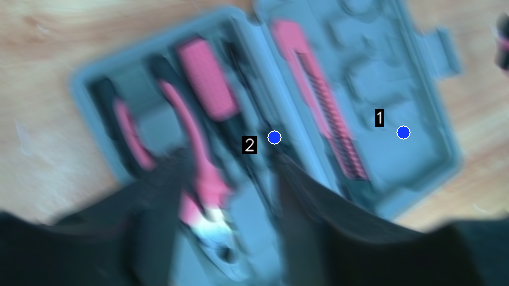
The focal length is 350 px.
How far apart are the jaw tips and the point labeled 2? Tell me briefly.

Straight-line range from the fingertips to the point labeled 2: 0.101 m.

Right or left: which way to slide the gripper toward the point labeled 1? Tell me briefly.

In the photo, the point labeled 1 is found to the right of the gripper.

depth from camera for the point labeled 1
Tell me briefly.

From the viewpoint of this photo, the point labeled 1 is 0.294 m away.

